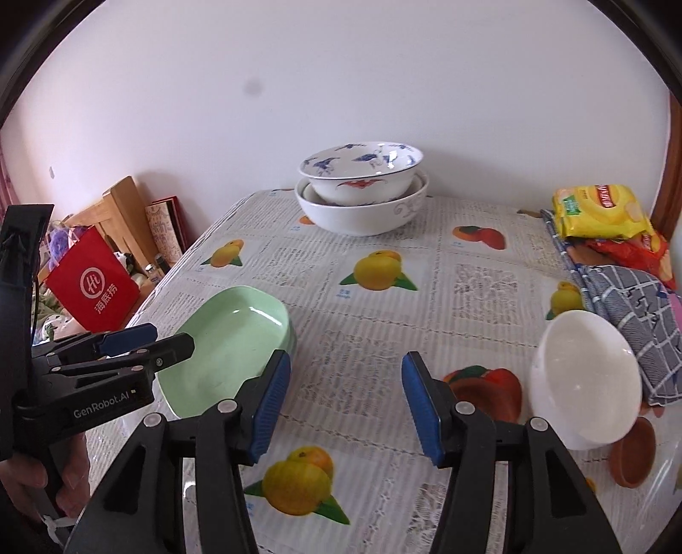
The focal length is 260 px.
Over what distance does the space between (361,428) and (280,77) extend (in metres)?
0.563

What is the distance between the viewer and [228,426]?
0.067m

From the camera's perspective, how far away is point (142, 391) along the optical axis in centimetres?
9.3

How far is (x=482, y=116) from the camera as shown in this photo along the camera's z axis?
325 millimetres

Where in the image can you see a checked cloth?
(631, 315)

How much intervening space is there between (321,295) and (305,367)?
0.091m

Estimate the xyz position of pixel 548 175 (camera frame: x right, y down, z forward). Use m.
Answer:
(0.371, -0.210, 0.341)

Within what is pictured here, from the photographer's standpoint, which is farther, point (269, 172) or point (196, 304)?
point (269, 172)

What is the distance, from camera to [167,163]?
1.840 ft

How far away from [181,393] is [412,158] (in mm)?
427

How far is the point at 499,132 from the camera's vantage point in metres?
0.332

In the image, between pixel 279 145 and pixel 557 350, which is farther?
pixel 279 145

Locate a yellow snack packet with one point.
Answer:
[596,213]

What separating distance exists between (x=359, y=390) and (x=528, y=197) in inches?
17.85

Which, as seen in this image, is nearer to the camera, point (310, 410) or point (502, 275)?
point (310, 410)

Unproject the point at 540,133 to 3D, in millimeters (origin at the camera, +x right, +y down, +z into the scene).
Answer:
(336, -272, 299)

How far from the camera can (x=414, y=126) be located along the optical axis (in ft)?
1.244

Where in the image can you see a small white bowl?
(586, 379)

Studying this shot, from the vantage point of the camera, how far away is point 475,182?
16.04 inches

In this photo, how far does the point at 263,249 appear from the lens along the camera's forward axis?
38.2 centimetres
